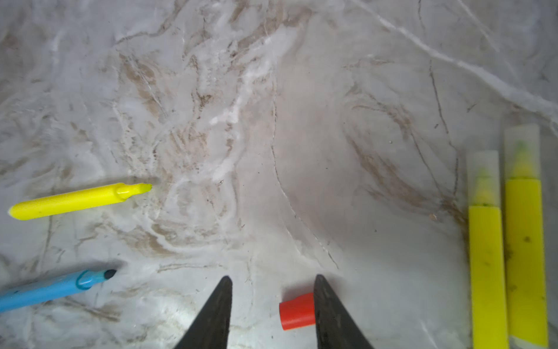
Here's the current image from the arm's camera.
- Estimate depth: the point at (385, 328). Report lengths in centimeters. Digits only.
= 14.0
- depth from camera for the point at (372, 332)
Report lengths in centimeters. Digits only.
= 14.1
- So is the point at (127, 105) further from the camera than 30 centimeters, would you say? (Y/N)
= N
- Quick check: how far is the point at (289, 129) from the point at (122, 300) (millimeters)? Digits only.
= 187
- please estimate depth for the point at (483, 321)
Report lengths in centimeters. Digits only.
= 12.8
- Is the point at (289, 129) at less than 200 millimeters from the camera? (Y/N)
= Y
